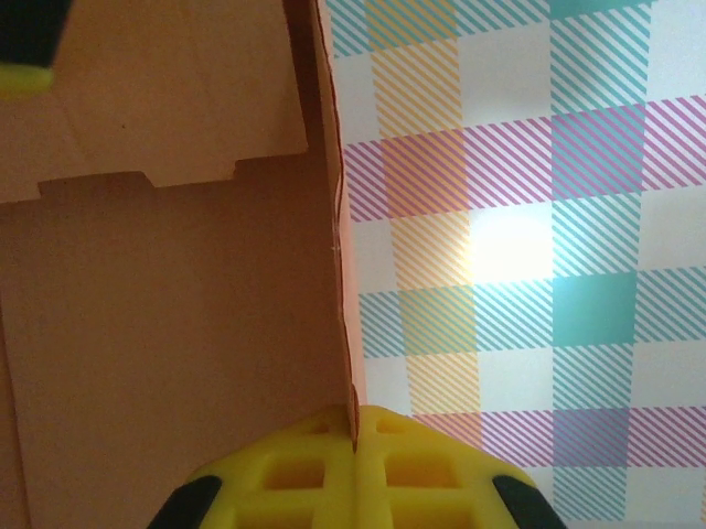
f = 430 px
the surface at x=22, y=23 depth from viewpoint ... 5.0 centimeters
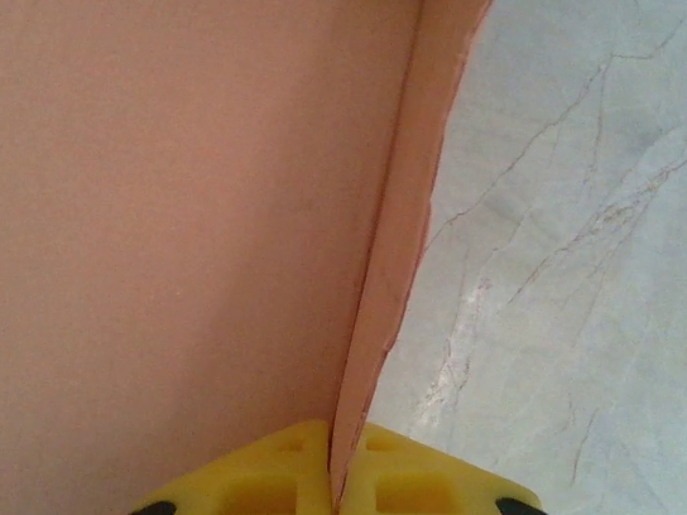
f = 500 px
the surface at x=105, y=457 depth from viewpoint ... 8.8 centimeters
